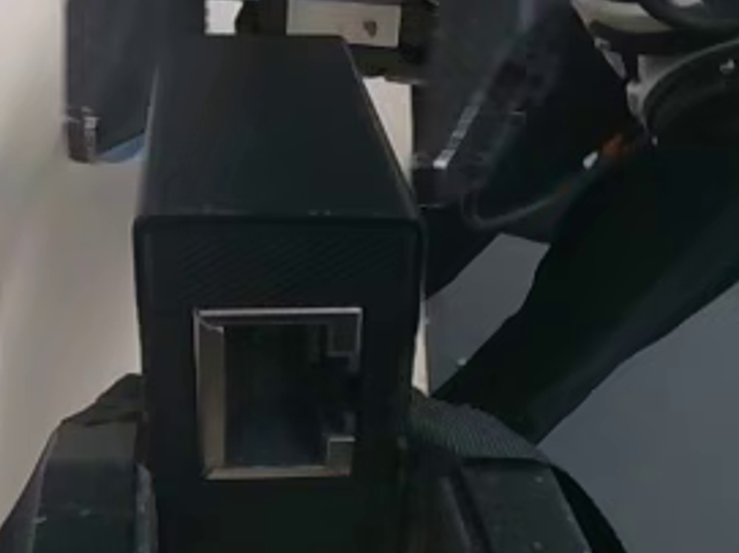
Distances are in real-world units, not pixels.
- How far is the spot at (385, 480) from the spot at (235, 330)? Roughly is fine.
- Just about 16 millimeters.
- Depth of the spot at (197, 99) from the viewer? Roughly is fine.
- 94 millimeters, roughly.
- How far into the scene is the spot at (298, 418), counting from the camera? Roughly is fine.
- I'd estimate 79 millimeters.
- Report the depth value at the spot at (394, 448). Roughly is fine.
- Around 80 millimeters.
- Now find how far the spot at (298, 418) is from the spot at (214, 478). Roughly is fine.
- That's roughly 8 millimeters.
